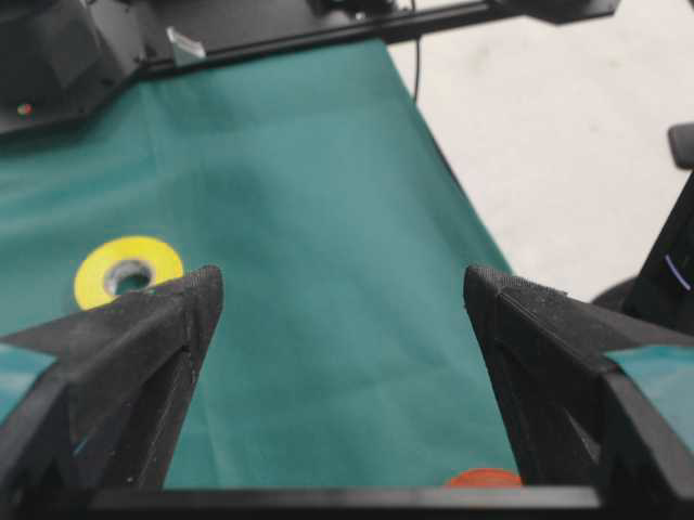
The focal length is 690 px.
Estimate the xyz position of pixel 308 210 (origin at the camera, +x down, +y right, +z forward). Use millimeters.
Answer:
(-36, -24, 564)

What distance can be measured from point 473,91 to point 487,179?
1.200 feet

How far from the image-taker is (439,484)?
426 mm

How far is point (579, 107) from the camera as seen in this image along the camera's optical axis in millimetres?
2029

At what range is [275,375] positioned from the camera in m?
0.471

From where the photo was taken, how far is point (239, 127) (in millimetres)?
625

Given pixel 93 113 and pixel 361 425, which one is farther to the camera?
pixel 93 113

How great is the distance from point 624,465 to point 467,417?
377 mm

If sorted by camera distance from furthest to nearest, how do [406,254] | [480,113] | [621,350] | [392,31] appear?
1. [480,113]
2. [392,31]
3. [406,254]
4. [621,350]

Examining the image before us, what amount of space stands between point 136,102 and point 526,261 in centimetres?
123.0

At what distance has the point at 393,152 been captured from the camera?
60.7cm

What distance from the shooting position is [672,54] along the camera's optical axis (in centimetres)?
219.6

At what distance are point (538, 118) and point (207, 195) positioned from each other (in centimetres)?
162.1

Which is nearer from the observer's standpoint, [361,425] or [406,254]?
[361,425]

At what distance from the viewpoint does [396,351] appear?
0.484 metres

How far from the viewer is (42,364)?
0.328 ft

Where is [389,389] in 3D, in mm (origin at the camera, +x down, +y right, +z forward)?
(91, 35, 466)

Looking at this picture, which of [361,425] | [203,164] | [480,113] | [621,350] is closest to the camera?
[621,350]

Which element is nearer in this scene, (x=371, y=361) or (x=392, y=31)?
(x=371, y=361)

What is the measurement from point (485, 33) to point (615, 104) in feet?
1.601

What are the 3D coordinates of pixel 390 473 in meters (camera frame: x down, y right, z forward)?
(0.137, 0.033, 0.430)

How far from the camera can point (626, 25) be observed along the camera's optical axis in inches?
90.08

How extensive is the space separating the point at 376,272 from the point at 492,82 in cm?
171.5
